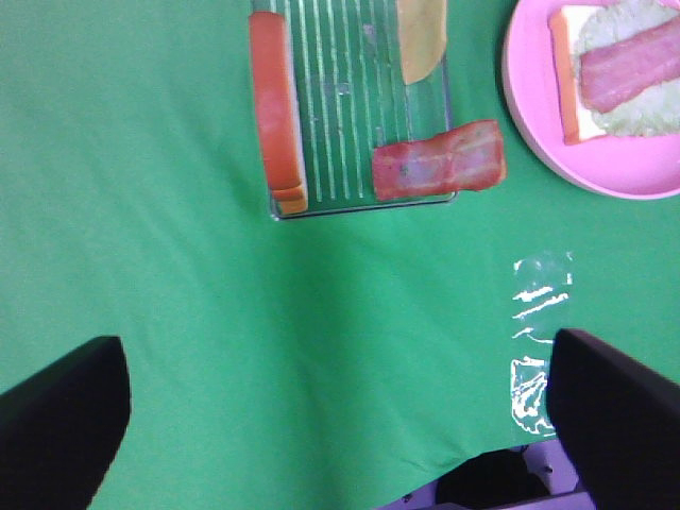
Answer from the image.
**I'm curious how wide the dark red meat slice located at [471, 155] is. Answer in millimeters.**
41 mm

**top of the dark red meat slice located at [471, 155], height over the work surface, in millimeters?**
87 mm

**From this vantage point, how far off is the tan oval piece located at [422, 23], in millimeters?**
374 mm

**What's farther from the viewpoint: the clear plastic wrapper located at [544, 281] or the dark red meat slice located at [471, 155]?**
the clear plastic wrapper

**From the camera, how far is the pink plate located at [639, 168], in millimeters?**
429 mm

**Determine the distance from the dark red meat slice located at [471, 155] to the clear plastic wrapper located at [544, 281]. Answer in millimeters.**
141 mm

